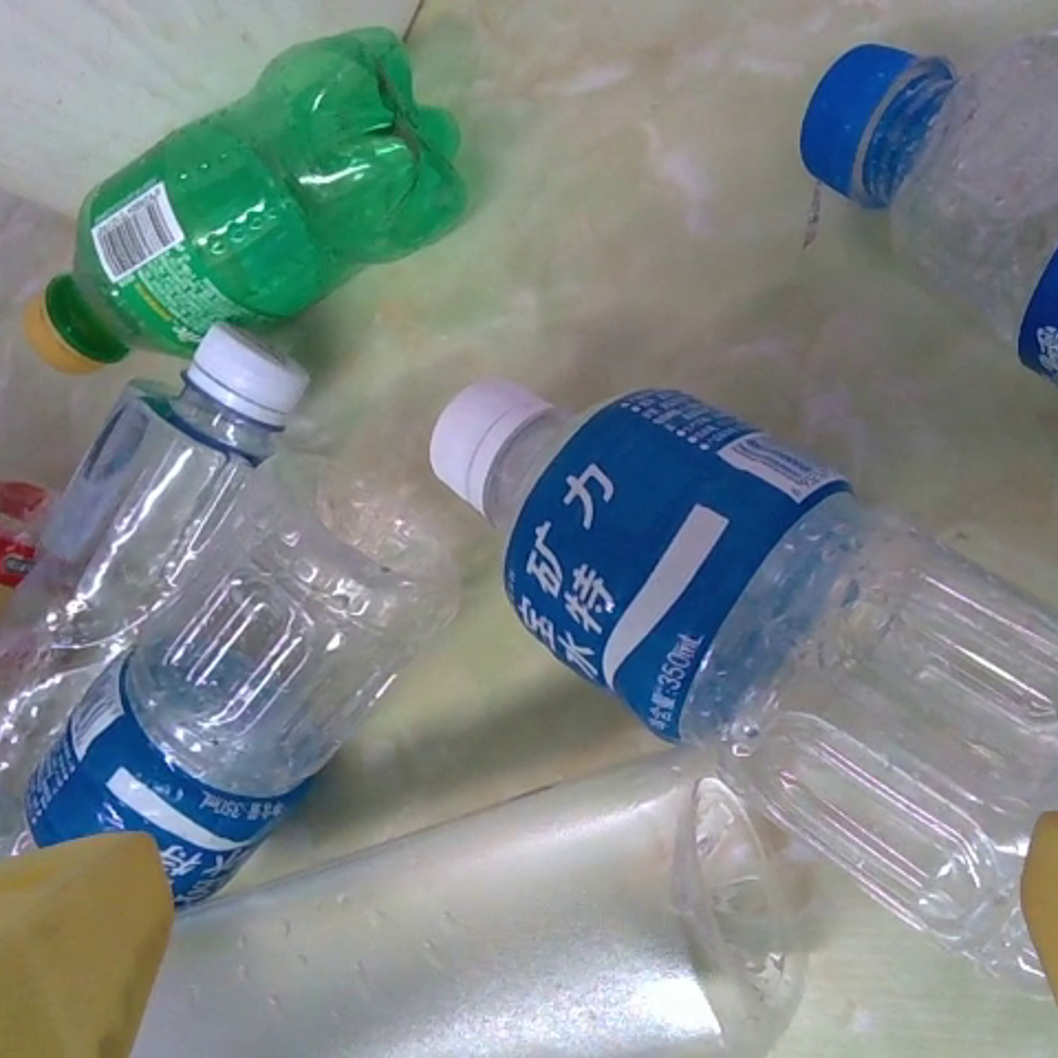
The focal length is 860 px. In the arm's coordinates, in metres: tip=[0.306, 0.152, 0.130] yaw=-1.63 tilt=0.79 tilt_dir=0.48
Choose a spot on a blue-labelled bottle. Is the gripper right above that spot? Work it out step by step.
Blue-labelled bottle: at (682, 563)
Going straight down, the gripper lands at: (756, 810)
Error right in the image ≈ -0.007 m
Error up in the image ≈ 0.042 m
Image right, in the arm's axes = (cos(yaw), sin(yaw)) = (cos(-1.63), sin(-1.63)) = (-0.059, -0.998)
Image up, in the arm's axes = (-sin(yaw), cos(yaw)) = (0.998, -0.059)
Move = error right × image right + error up × image up = -0.007 × (-0.059, -0.998) + 0.042 × (0.998, -0.059) = (0.042, 0.005) m
New position = tip + move = (0.306, 0.152) + (0.042, 0.005) = (0.348, 0.157) m
Distance to move = √(0.042² + 0.005²) = 0.042 m
Lined up (within 0.02 m)? 0.042 ≥ 0.02, so no
